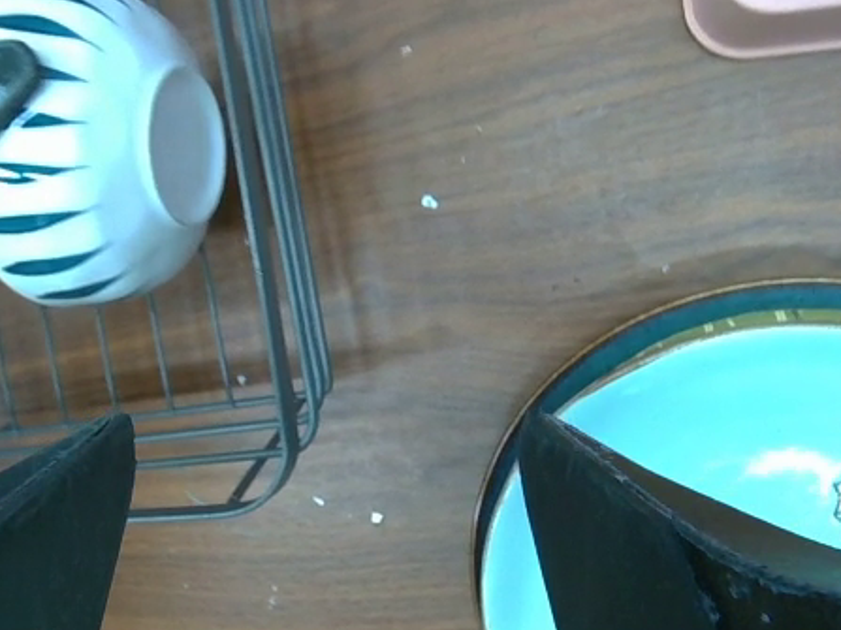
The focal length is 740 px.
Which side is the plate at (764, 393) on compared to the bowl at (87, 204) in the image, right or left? right
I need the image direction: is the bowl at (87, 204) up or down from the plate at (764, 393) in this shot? up
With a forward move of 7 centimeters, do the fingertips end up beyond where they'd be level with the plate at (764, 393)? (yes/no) yes
